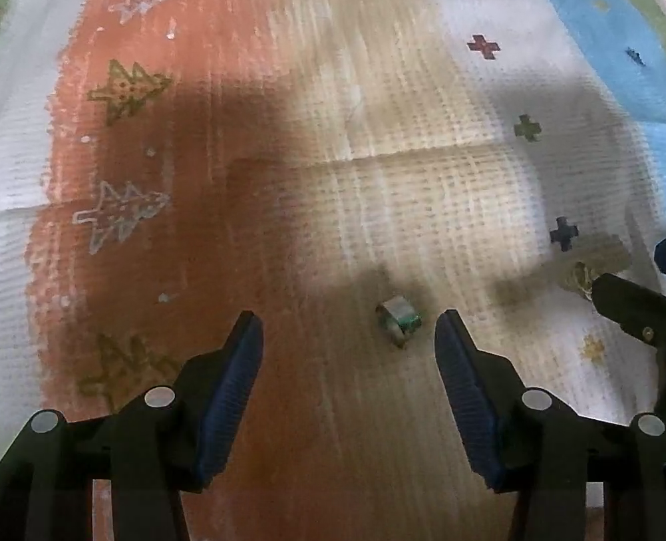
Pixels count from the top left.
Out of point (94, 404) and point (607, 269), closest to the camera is point (94, 404).
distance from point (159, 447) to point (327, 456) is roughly 8.3 cm
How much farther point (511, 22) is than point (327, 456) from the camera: 6.1 cm.
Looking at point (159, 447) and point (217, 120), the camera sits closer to point (159, 447).
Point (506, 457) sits 6.8 cm from the camera.
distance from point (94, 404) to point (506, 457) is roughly 13.5 cm
